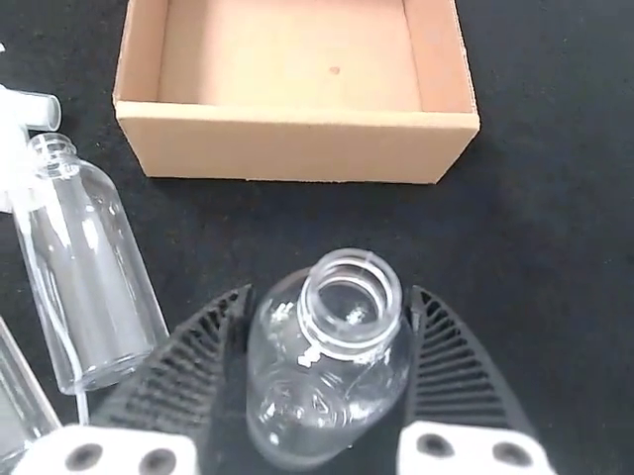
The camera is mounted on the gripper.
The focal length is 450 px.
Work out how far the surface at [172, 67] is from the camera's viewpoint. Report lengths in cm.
25.3 cm

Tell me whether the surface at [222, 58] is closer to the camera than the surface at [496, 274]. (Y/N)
N

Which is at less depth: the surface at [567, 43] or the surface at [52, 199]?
the surface at [52, 199]

